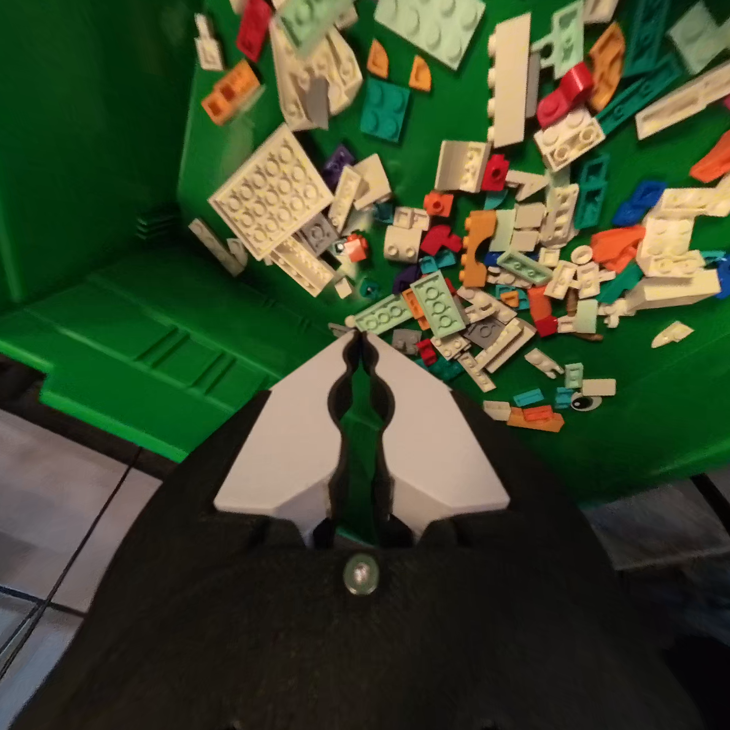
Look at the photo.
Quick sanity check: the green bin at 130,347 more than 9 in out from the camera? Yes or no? No
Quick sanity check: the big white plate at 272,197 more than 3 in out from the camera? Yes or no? Yes
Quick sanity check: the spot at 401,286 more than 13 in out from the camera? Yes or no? No
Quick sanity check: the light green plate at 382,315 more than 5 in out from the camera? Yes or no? Yes
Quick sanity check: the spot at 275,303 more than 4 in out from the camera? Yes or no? Yes
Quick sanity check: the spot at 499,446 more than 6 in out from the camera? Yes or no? No
